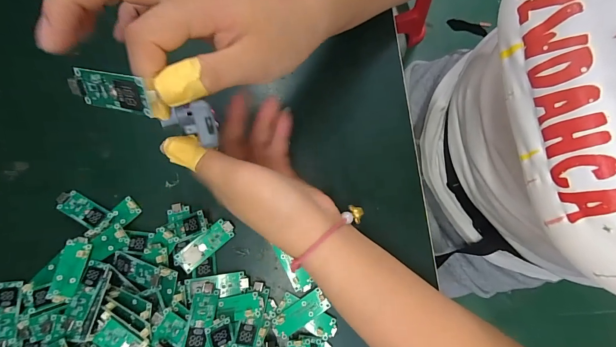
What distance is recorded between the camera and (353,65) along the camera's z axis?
301mm

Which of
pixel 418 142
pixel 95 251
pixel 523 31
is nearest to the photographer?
pixel 523 31

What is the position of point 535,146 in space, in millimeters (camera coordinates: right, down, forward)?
(133, -16, 183)

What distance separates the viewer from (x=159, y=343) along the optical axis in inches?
9.64

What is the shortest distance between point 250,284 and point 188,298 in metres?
0.050

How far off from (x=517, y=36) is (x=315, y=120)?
0.557ft

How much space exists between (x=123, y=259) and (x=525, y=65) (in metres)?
0.324

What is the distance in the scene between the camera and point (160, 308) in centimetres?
25.7

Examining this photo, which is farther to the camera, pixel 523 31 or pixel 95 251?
pixel 95 251

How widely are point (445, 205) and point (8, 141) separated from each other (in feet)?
1.478

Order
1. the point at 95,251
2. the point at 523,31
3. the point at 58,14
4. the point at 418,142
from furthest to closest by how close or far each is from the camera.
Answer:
1. the point at 418,142
2. the point at 95,251
3. the point at 523,31
4. the point at 58,14

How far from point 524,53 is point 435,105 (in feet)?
0.722

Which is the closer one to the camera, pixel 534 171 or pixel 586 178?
pixel 586 178

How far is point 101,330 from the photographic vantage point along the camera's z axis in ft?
0.817

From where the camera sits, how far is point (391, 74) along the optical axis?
0.301 meters

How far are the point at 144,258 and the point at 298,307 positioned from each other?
13.3cm

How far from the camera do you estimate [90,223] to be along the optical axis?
277 mm

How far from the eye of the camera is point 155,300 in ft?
0.862

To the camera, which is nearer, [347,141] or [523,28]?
[523,28]

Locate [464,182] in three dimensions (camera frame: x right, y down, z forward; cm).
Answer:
(16.7, 1.0, 33.8)

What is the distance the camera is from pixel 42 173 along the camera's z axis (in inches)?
11.61

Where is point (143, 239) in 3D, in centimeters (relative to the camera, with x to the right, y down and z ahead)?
(-13.8, 5.5, 27.7)

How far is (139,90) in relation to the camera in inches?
5.99
